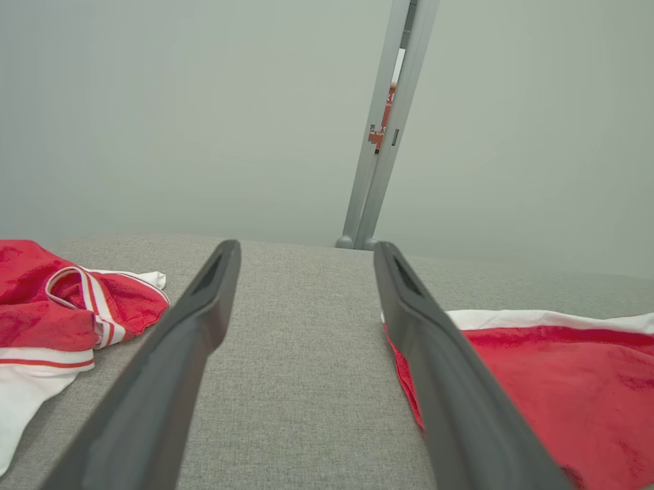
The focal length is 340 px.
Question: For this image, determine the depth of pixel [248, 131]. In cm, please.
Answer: It's 64.3cm away.

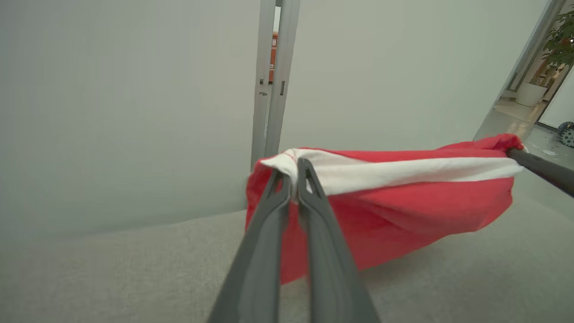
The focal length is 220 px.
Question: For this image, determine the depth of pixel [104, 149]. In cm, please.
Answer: It's 43.0cm away.

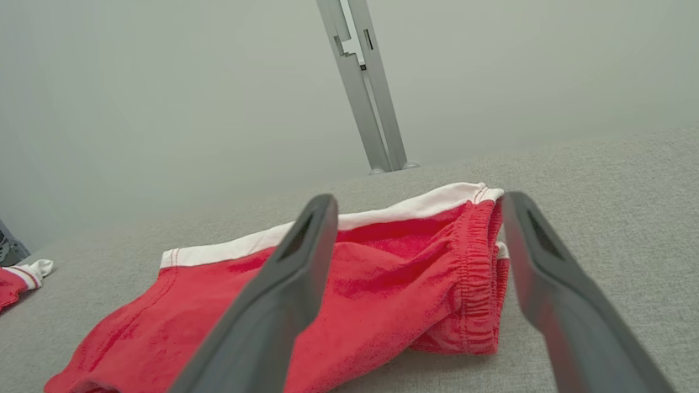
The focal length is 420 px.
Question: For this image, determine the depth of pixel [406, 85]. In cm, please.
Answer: It's 72.8cm away.

